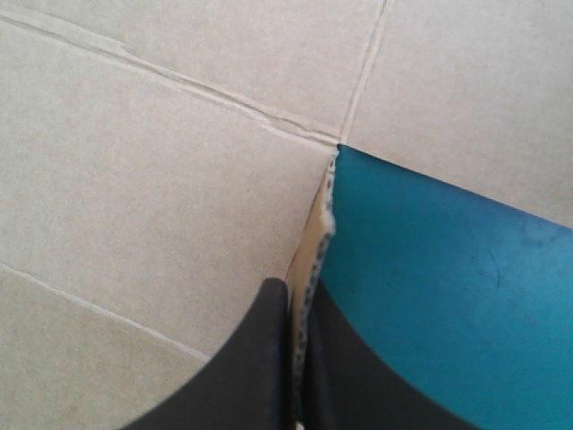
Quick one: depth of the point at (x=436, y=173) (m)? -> About 0.153 meters.
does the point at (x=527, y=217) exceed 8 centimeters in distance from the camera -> Yes.
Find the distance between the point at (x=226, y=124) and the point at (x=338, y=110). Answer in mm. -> Estimated: 42 millimeters.
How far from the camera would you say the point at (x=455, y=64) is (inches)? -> Estimated at 5.7 inches.
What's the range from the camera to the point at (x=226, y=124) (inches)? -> 6.5 inches.
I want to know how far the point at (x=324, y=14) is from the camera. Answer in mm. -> Roughly 150 millimeters from the viewpoint.
